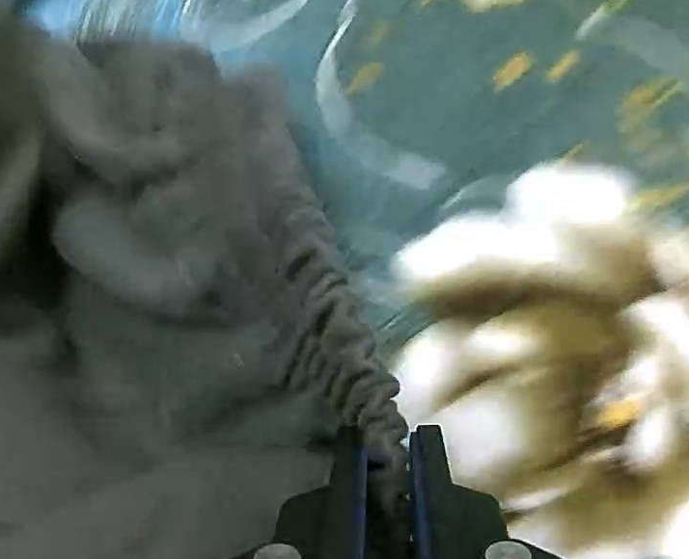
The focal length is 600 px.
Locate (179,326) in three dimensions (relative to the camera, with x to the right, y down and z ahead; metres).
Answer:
(-0.056, 0.016, 0.195)

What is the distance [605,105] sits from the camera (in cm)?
21.8

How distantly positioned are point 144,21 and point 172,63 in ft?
0.309

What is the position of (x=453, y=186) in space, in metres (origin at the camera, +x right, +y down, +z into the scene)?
(0.042, -0.037, 0.228)

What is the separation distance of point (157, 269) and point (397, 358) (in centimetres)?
9.5

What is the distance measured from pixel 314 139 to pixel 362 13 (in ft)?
0.209

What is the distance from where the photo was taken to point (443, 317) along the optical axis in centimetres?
22.3

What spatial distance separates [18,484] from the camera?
0.661ft

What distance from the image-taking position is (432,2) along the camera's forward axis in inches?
9.48

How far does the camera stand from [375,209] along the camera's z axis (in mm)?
234

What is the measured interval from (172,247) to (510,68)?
0.152 meters

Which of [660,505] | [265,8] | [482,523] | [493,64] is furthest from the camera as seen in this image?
[265,8]

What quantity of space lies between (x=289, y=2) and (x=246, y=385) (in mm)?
178

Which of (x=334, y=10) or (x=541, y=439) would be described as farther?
(x=334, y=10)

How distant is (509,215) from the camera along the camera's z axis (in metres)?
0.222

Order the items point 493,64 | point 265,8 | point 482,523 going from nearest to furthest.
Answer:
point 482,523 → point 493,64 → point 265,8

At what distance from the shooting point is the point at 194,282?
0.189 meters

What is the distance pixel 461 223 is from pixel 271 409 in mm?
101

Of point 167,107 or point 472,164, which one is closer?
point 167,107

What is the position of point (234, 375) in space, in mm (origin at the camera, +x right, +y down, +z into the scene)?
(-36, 31, 190)

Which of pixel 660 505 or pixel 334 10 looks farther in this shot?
pixel 334 10

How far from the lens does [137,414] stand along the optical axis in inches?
7.84

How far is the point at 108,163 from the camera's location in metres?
0.188
